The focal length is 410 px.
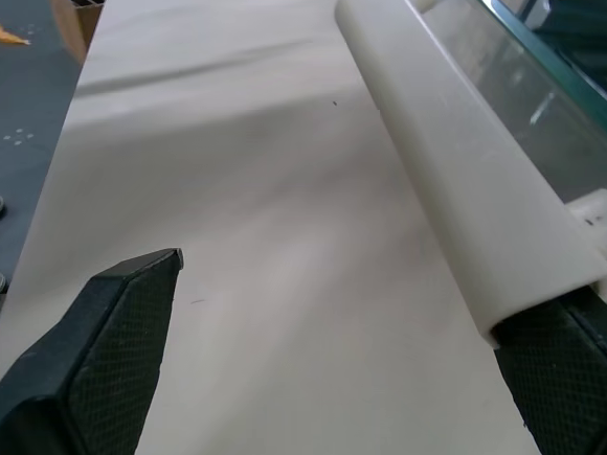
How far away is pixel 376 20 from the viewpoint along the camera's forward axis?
0.12 m

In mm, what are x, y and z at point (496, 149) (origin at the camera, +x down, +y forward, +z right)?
(-17, 86, 41)

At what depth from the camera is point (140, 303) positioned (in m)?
0.07

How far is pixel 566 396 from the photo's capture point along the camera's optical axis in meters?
0.07

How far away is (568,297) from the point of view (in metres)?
0.07

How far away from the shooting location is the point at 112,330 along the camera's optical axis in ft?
0.21

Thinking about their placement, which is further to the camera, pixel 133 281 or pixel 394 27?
pixel 394 27

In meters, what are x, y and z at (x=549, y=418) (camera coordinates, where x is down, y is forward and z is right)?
(0.032, 0.069, 0.042)

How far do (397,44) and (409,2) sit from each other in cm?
2.1

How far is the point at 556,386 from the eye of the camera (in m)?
0.07

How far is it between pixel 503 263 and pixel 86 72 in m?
0.30

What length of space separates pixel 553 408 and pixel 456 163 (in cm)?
4.9

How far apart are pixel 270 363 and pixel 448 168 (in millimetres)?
101

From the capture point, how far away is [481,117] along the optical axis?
3.63 inches

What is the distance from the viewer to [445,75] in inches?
4.02

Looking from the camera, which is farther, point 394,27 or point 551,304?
point 394,27

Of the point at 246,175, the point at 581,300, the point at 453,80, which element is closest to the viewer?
the point at 581,300

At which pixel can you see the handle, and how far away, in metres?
[470, 184], 0.084 metres
